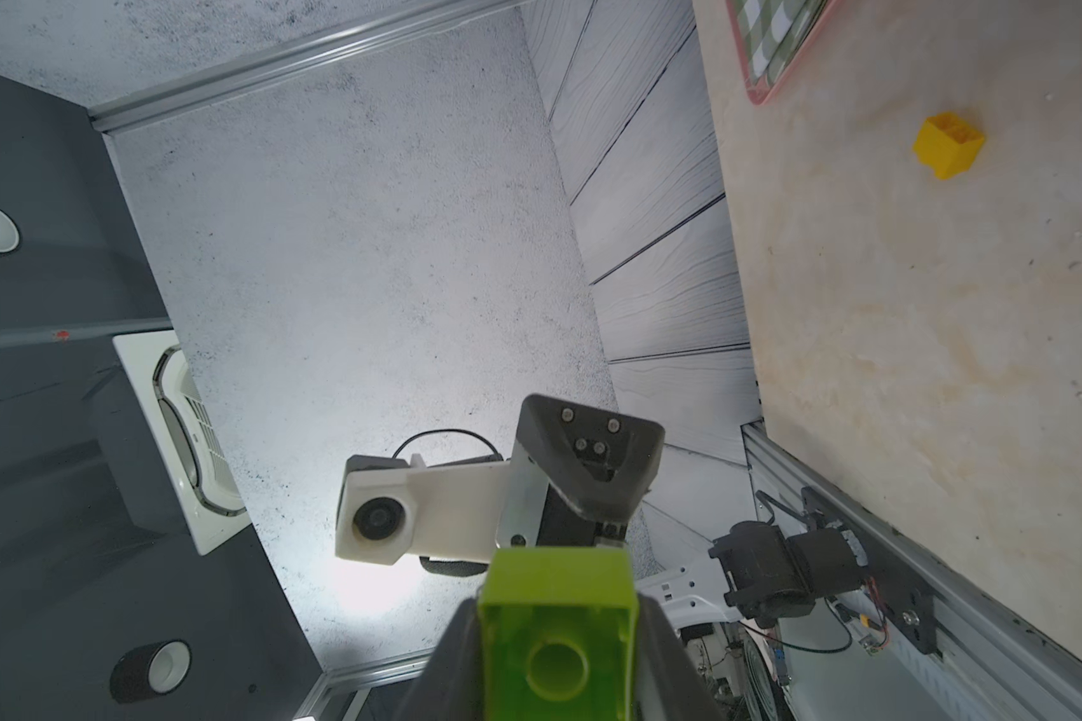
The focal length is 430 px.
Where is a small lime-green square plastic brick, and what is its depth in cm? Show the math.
Location: (555, 600)
Endpoints: (481, 633), (634, 633)
Size in the image = 634 − 481 = 153 px
True size ≈ 2.9 cm
Depth = focal length × true size ÷ size in the image = 430 × 2.9 ÷ 153 = 8.2 cm
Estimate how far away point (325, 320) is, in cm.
74.7
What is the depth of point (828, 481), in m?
0.506
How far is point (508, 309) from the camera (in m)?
0.748
